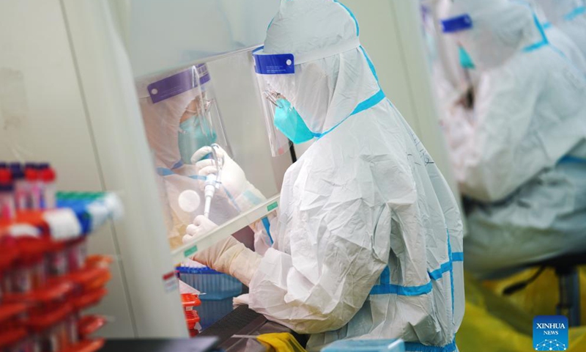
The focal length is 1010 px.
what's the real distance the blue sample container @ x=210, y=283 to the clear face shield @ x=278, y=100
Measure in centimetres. 43 cm
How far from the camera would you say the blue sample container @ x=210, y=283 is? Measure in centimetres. 224 cm
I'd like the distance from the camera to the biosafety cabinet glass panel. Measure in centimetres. 214 cm
